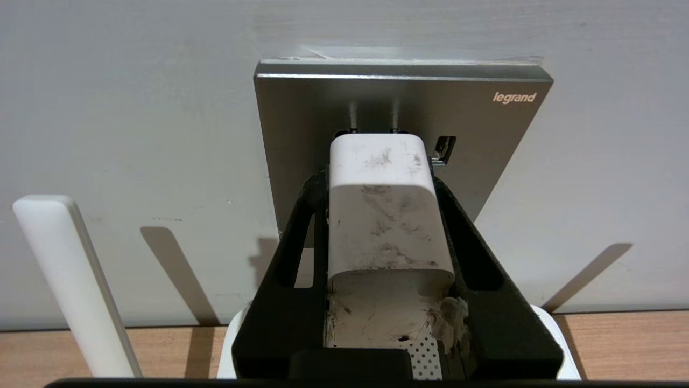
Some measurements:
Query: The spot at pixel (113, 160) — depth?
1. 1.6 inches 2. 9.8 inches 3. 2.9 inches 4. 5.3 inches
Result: 4.
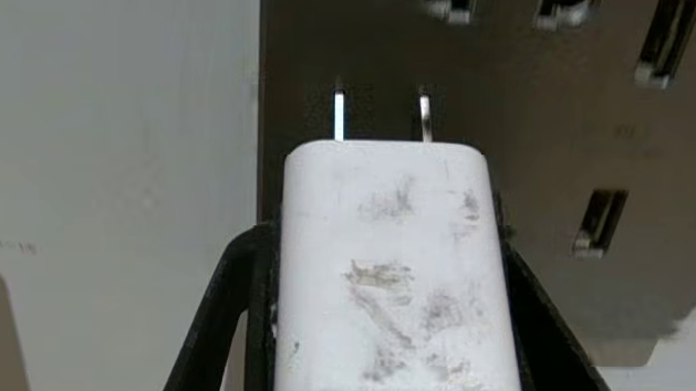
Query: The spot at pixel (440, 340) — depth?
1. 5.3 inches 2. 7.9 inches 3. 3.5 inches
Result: 3.
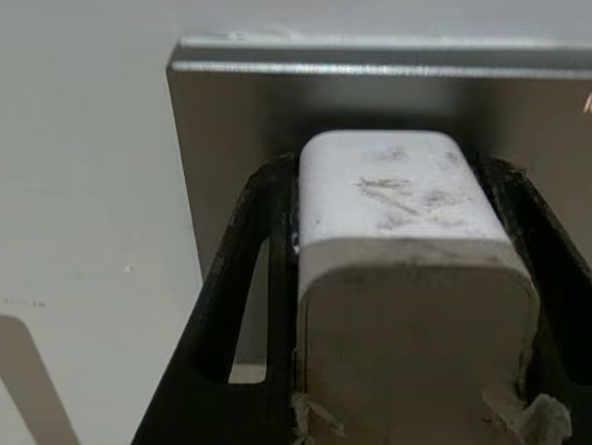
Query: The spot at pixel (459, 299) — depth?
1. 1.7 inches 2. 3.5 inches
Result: 2.
